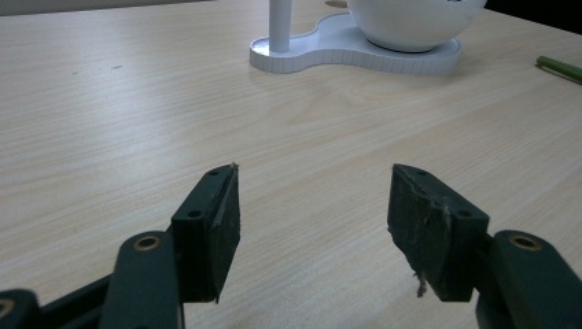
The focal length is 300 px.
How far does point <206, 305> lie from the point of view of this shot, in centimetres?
11.7 centimetres
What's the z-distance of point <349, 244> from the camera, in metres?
0.144 metres
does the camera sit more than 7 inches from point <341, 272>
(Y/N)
N
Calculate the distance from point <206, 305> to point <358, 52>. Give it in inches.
10.5 inches
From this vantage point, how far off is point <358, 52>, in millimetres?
298 millimetres
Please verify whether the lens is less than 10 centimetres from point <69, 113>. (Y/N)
N
